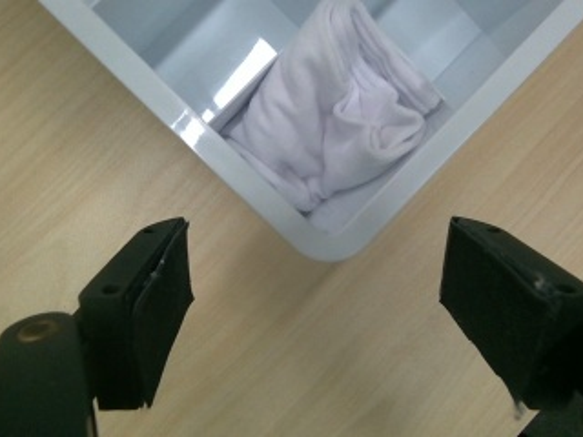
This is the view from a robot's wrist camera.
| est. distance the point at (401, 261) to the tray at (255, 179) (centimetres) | 12.5 |
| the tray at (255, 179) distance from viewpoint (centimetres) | 12.3 |
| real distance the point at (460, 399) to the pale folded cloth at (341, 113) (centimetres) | 17.9 |
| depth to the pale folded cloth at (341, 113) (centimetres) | 15.0 |
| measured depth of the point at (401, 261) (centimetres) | 21.9 |
